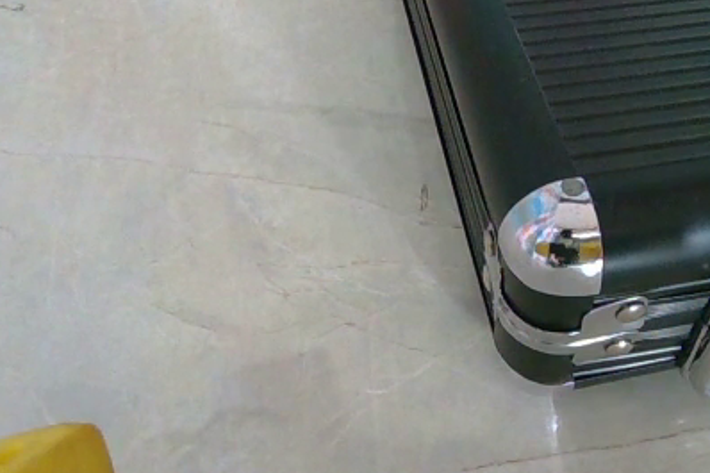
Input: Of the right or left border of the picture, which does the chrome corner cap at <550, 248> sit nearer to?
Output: right
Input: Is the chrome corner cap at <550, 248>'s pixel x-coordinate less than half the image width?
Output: no
